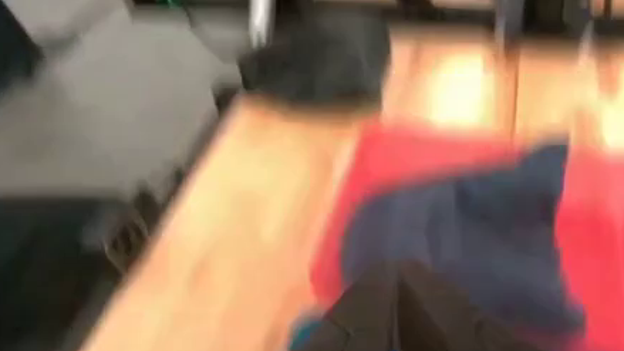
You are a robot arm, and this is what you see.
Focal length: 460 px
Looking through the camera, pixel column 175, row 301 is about 0.42 m away.
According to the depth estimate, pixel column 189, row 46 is 2.20 m from the camera.
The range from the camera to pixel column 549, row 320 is 0.30 m.
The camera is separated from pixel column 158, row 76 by 2.08 m.
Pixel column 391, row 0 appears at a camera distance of 0.69 m.
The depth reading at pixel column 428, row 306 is 0.08 m.
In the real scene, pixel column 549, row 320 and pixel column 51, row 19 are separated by 2.86 m, point to point.
